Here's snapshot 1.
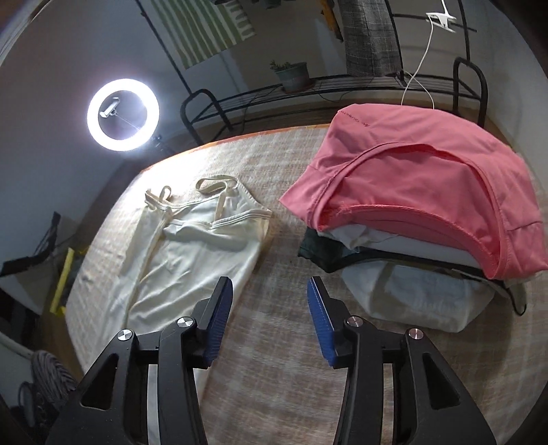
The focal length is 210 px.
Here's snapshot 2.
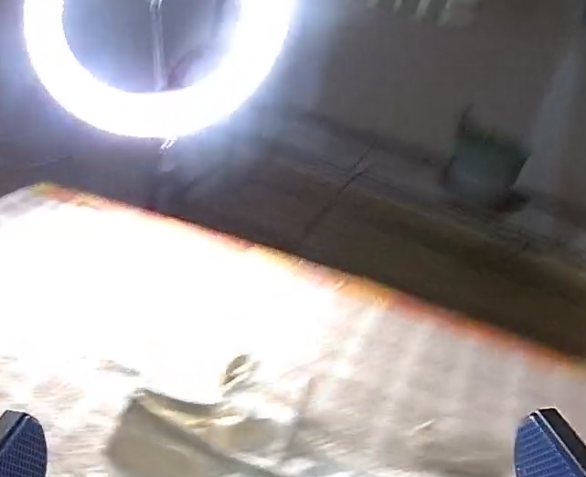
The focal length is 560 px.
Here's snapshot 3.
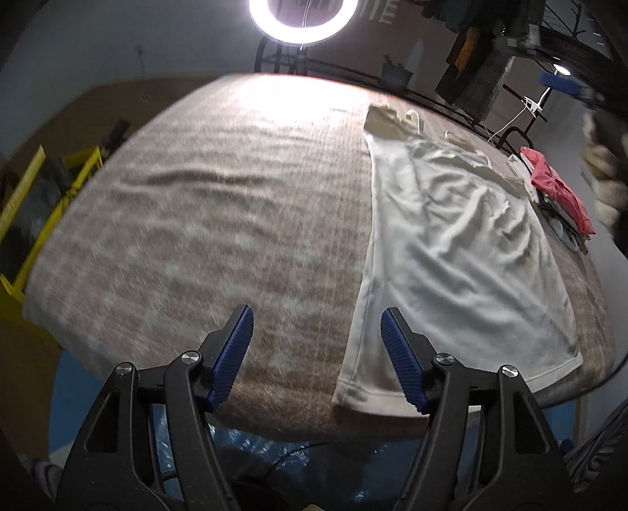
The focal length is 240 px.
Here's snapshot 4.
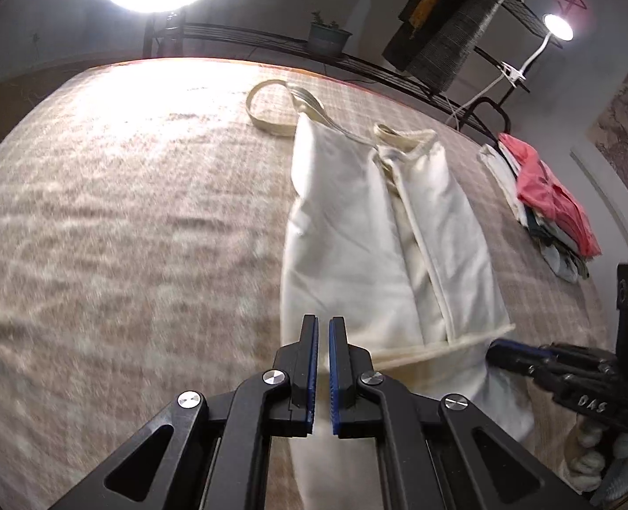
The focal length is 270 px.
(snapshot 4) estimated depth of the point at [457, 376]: 14.9 cm
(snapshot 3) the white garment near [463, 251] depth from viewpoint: 21.0 cm
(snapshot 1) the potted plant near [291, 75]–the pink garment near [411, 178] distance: 85.0 cm
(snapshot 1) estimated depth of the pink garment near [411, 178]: 14.3 cm
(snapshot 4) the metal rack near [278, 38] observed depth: 79.8 cm
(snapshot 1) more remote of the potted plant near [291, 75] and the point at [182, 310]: the potted plant near [291, 75]
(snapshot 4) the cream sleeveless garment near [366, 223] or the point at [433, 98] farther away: the point at [433, 98]
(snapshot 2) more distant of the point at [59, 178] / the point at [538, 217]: the point at [59, 178]
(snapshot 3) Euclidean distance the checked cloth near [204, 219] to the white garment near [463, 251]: 24.7 cm
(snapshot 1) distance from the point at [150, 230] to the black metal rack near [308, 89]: 84.4 cm
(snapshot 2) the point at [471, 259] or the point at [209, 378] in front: the point at [209, 378]
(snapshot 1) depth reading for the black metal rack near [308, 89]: 77.4 cm
